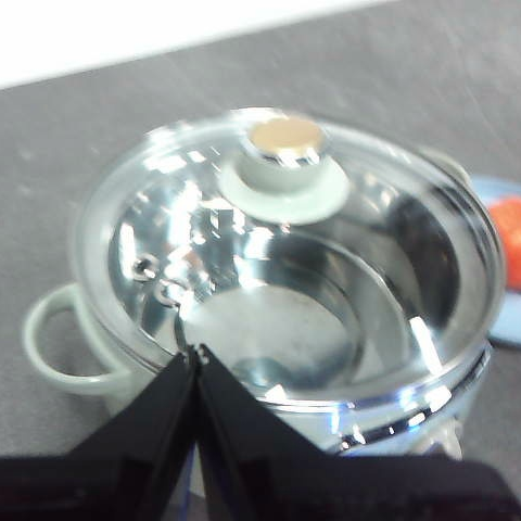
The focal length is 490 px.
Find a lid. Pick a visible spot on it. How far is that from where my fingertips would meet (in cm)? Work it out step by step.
Where the fingertips would meet: pixel (194, 360), depth ≈ 13.3 cm
Lid: pixel (308, 249), depth ≈ 39.1 cm
Forward = object depth − fingertip depth = 39.1 − 13.3 = 25.8 cm
Right of the fingertips ≈ 9.1 cm
Down from the fingertips ≈ -3.6 cm
Distance = √(forward² + right² + down²) = √(25.8² + 9.1² + (-3.6)²) = 27.6 cm
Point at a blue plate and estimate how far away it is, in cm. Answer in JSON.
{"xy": [513, 328], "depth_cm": 39.4}
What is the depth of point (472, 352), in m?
0.225
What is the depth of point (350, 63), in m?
0.723
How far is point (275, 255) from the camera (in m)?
0.406
